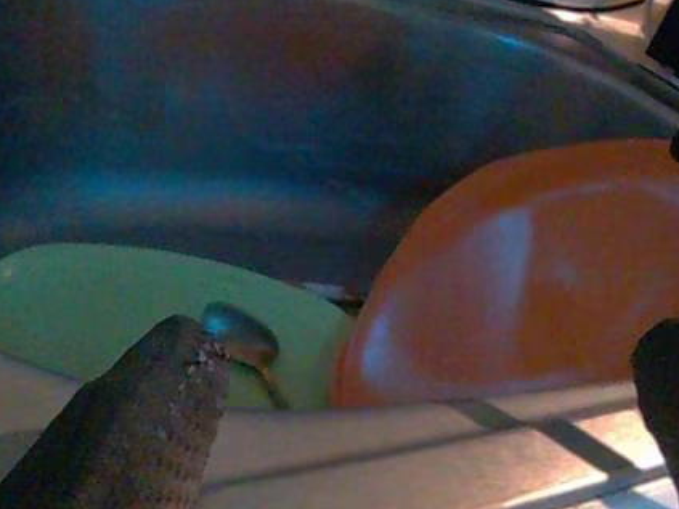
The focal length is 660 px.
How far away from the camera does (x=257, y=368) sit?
391mm

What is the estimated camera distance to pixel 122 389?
76mm

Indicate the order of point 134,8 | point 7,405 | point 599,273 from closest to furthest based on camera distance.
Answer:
point 7,405 < point 599,273 < point 134,8

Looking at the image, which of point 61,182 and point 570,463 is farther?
point 61,182

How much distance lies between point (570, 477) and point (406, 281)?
228 millimetres

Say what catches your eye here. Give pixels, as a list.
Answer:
- green plate (100,320)

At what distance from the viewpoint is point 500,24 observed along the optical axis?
1.686ft

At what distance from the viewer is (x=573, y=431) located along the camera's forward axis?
158mm

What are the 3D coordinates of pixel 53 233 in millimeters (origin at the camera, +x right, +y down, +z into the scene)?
(-179, -12, 416)

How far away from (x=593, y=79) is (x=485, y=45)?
0.090 m

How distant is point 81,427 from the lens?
0.070 m

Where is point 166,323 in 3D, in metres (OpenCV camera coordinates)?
(-0.025, 0.010, 0.095)

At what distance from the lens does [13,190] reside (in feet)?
1.297

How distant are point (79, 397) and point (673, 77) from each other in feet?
1.896

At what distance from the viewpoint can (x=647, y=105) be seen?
19.08 inches

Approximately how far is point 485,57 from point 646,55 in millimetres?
156

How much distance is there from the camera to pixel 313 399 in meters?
0.384

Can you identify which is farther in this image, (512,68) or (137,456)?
(512,68)
